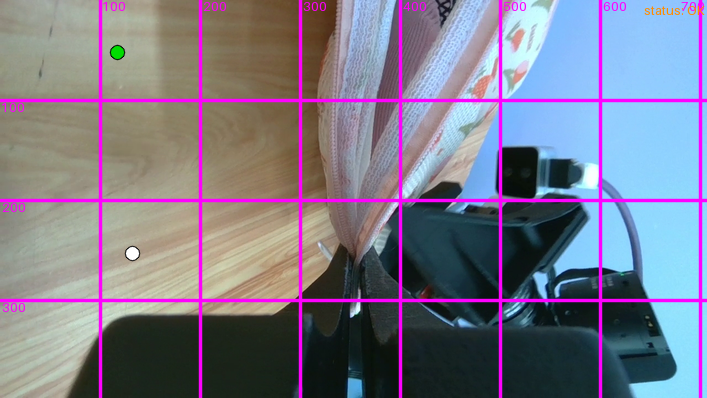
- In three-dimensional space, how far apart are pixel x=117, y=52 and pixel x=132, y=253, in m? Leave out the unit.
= 0.083
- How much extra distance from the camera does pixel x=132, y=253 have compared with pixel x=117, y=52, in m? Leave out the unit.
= 0.041
